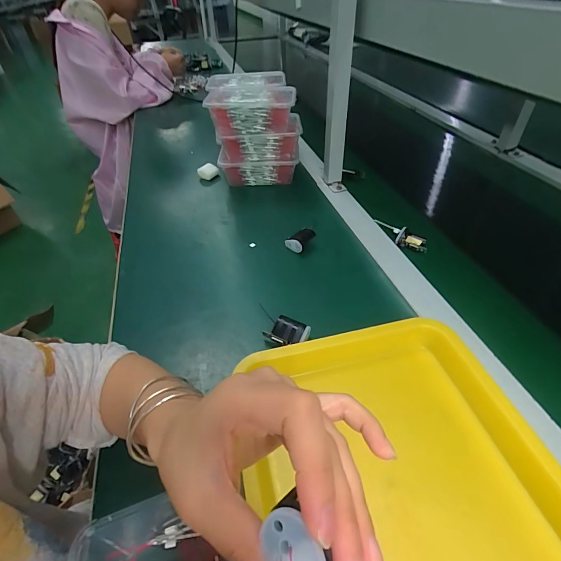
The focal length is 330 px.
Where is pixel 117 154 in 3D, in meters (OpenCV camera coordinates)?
(-0.593, -0.459, 1.219)

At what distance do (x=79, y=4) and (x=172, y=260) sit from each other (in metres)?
0.850

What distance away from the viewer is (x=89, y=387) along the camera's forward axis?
283mm

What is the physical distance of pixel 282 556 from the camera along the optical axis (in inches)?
4.39

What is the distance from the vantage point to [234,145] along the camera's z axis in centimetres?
64.8

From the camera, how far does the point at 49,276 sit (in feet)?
5.624

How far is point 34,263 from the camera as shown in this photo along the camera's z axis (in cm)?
171.1

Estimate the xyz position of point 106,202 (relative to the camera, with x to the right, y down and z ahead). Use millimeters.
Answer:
(-721, -325, 1387)

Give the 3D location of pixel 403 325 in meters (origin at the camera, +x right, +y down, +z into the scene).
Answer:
(0.146, 0.053, 0.399)

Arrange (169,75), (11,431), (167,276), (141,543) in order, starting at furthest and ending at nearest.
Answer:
(169,75) → (167,276) → (141,543) → (11,431)

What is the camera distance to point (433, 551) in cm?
26.9

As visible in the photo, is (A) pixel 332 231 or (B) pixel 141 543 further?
(A) pixel 332 231

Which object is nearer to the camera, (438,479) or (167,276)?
(438,479)

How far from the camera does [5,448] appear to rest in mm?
232

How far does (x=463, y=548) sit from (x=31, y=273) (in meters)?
2.008

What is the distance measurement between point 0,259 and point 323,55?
189.3 cm

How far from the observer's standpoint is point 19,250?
170.5cm

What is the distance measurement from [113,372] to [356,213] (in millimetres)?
504

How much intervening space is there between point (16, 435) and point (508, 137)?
97.0 centimetres

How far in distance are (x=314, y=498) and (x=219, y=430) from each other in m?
0.048

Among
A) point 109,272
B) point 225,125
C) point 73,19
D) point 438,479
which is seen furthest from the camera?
point 109,272

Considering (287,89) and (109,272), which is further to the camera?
(109,272)

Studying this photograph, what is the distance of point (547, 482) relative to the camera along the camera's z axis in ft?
0.919
